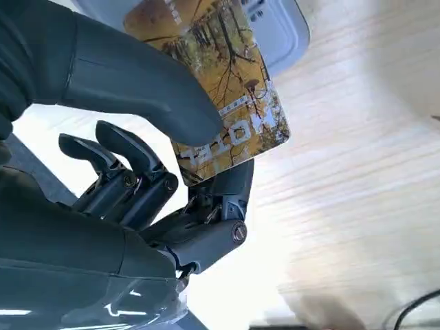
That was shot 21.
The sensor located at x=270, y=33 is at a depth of 14.5 centimetres.
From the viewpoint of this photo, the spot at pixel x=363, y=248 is 26.5 centimetres away.
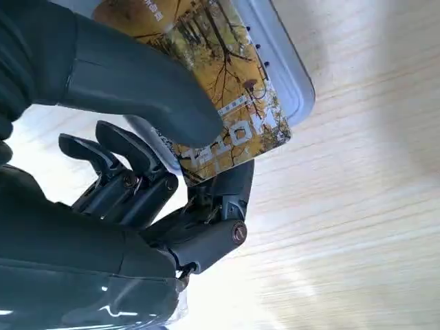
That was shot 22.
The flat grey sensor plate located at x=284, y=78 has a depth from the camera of 13.6 centimetres.
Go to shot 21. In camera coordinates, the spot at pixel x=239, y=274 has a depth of 31.1 centimetres.
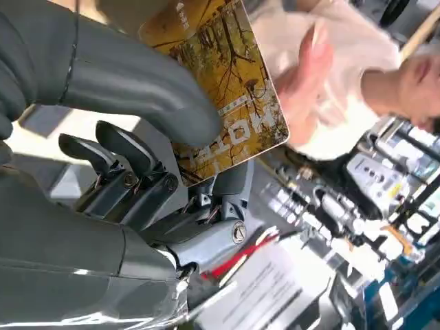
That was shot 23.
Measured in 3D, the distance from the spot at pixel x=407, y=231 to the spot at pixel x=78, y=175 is 197.1 centimetres.
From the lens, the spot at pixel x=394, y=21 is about 264.9 centimetres away.
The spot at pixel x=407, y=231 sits 180.6 centimetres from the camera.
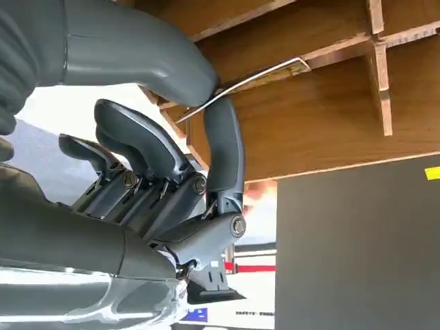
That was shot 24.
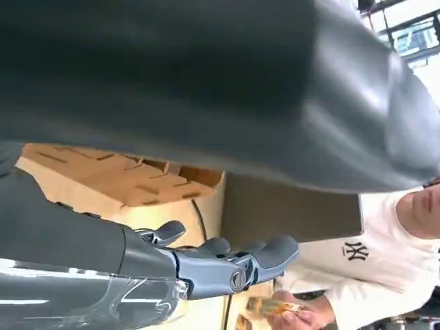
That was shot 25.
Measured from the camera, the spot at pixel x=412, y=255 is 75.9 centimetres away.
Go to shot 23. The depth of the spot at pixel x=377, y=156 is 202.1 centimetres.
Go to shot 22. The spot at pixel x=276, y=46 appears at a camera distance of 13.0 centimetres.
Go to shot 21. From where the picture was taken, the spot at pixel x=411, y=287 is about 29.2 centimetres away.
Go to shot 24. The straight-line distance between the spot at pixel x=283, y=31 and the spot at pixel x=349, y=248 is 21.5 centimetres.
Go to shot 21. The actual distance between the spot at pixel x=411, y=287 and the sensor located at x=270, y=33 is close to 28.9 centimetres.
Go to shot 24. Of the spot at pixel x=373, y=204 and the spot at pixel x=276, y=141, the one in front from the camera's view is the spot at pixel x=276, y=141.
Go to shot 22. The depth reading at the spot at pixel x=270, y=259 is 23.9 centimetres.
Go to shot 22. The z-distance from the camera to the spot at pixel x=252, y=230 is 22.1 centimetres.
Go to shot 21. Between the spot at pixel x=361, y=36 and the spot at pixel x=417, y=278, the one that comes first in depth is the spot at pixel x=361, y=36.
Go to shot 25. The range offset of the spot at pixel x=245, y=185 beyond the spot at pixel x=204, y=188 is 20.5 centimetres.
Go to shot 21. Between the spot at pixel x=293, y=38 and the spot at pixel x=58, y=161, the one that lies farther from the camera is the spot at pixel x=58, y=161.
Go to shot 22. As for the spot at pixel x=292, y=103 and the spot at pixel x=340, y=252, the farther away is the spot at pixel x=340, y=252.
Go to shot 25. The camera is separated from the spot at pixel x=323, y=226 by 36.6 centimetres.
